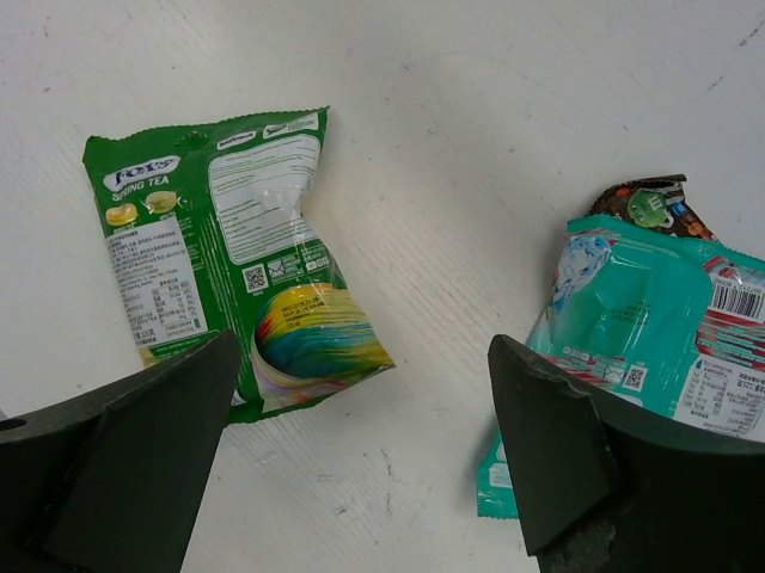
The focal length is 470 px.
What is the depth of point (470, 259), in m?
0.265
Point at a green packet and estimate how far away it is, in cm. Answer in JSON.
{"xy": [213, 247], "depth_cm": 22.8}
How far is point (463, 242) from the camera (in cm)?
26.5
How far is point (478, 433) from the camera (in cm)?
26.2
